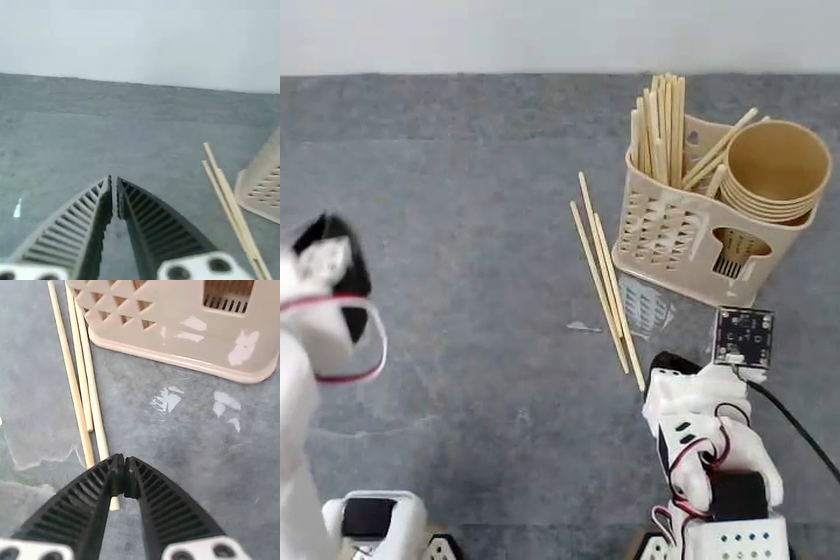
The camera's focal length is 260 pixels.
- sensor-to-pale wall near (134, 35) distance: 472 mm
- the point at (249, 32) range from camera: 471 mm
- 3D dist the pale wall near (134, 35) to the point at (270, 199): 344 mm
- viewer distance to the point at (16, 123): 441 mm
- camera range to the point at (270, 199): 363 mm
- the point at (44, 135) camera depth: 432 mm
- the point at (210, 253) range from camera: 79 mm
